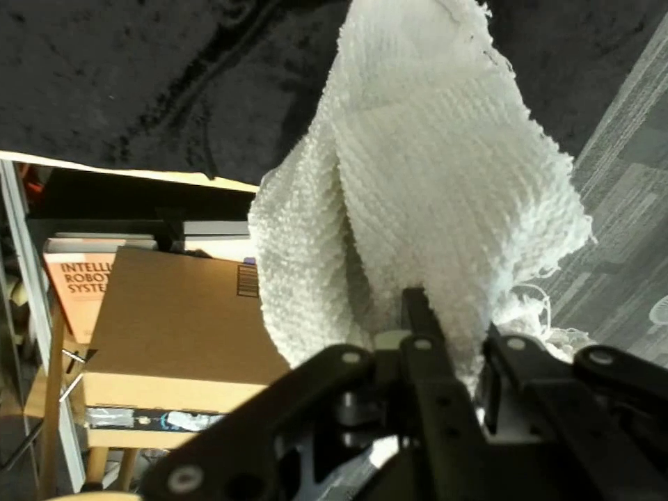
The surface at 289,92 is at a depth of 397 mm.
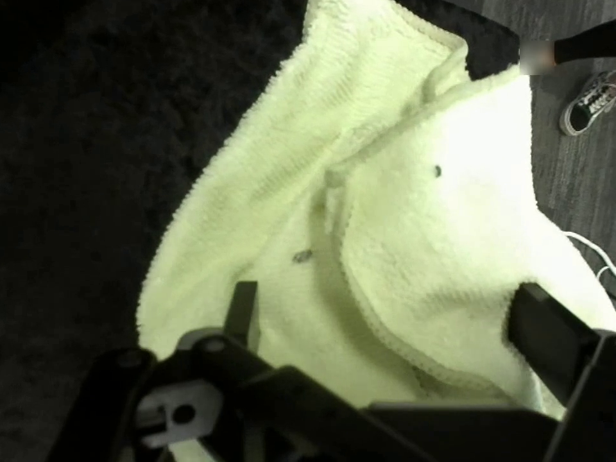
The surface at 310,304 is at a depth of 169 mm.
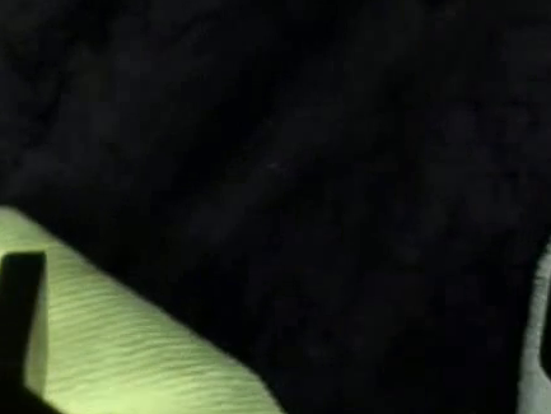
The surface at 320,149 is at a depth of 247 mm.
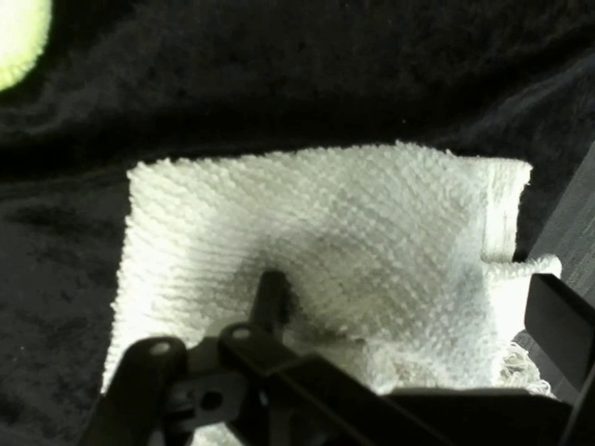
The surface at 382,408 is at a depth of 80 mm.
